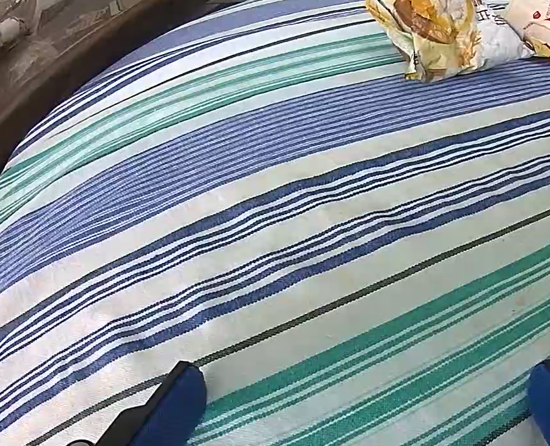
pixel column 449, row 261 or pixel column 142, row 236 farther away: pixel column 142, row 236
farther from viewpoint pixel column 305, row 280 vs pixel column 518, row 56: pixel column 518, row 56
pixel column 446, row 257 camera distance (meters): 0.129
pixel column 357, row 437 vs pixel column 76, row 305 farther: pixel column 76, row 305
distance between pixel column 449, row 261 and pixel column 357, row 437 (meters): 0.069
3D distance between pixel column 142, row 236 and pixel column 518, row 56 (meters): 0.225
